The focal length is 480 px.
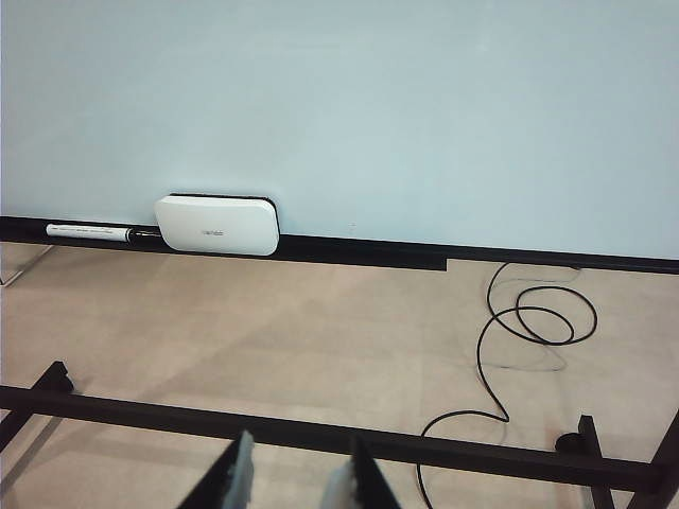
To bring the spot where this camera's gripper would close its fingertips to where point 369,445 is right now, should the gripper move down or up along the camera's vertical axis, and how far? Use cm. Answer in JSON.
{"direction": "down", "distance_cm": 24.7}

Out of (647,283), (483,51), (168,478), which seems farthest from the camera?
(647,283)

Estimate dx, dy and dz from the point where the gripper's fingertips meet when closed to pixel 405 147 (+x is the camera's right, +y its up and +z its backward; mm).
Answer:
(64, 133, -344)

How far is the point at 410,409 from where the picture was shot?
3.741 feet

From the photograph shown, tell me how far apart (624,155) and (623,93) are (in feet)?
0.173

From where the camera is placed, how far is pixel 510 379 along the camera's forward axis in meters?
1.191

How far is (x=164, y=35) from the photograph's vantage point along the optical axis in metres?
0.425

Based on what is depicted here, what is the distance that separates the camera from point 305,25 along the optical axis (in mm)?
398

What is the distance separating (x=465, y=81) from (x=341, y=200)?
161mm

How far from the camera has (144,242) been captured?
54.6 centimetres

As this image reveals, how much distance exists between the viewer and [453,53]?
0.387 meters

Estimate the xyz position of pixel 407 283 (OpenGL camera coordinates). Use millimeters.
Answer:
(198, -97, -1526)

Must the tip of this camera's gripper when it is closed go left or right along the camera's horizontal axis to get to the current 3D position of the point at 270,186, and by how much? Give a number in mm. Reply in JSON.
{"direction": "left", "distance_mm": 68}

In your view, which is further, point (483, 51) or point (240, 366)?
point (240, 366)

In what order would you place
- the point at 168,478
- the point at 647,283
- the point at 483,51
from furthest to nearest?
the point at 647,283 → the point at 168,478 → the point at 483,51

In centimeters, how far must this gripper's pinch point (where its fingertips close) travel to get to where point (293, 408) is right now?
113.0

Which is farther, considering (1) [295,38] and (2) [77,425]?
(2) [77,425]

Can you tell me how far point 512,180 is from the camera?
0.438 metres

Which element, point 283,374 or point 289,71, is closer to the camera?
point 289,71

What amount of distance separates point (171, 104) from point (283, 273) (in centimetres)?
117.9

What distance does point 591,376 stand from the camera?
1.180 meters

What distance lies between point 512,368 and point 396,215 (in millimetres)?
887

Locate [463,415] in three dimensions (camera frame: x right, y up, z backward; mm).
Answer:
(271, -374, -1116)

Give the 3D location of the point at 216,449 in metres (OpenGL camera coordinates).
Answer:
(-0.285, -0.436, -1.076)

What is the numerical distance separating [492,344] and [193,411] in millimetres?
818

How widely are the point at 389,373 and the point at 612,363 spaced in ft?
1.821

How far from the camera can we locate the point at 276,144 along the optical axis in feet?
1.520
